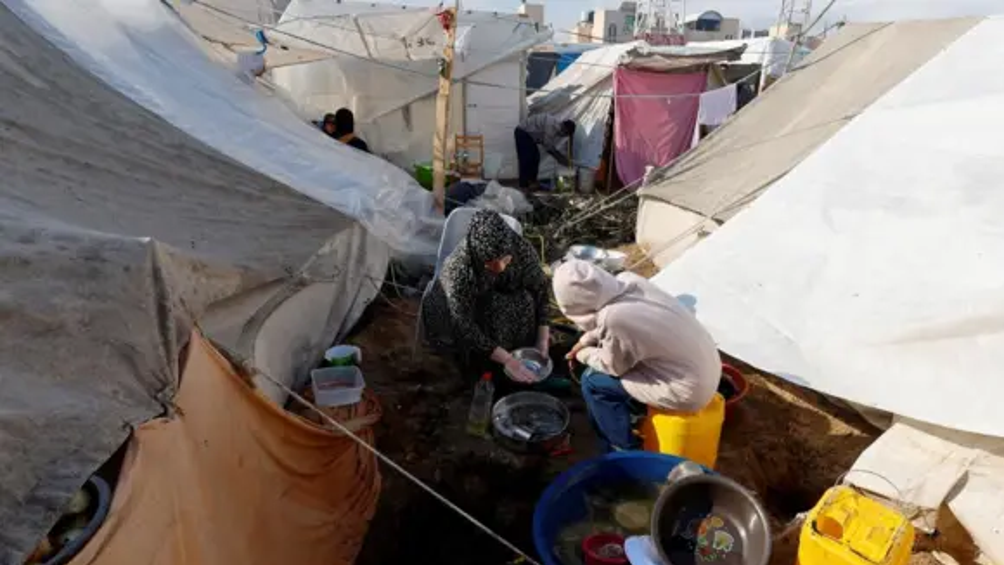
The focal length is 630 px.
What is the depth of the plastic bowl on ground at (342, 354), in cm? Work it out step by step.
Endpoints: (323, 356), (361, 355)
Physical span: about 21.5 cm
Apparent span = sqrt((361 - 323)^2 + (356 - 355)^2) = 38 px
Distance from the camera = focal length * physical span / apparent span = 630 * 21.5 / 38 = 356.4 cm
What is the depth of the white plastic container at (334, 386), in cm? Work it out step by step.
Endpoints: (311, 385), (365, 385)
Physical span: about 28.6 cm
Apparent span = 365 - 311 = 54 px
Distance from the camera = focal length * physical span / apparent span = 630 * 28.6 / 54 = 333.7 cm
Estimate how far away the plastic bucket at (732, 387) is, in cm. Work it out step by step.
Endpoints: (735, 367), (729, 419)
Physical span: about 33.3 cm
Apparent span = sqrt((735 - 729)^2 + (419 - 367)^2) = 52 px
Distance from the camera = focal length * physical span / apparent span = 630 * 33.3 / 52 = 403.4 cm
